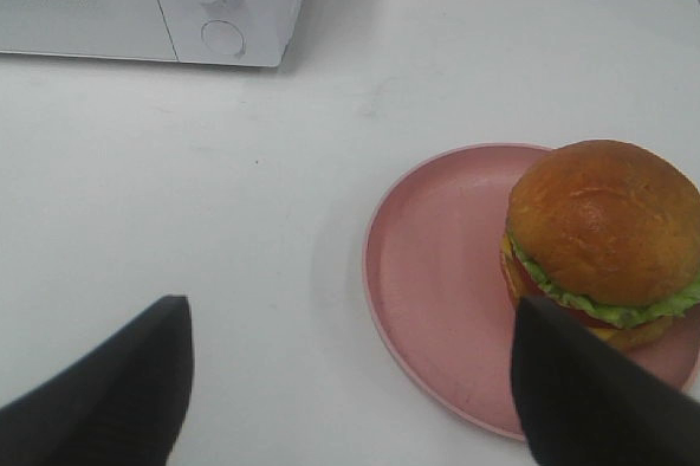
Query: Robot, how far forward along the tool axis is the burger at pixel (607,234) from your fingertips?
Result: ~7.0 inches
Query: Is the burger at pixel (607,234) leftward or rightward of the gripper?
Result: Right
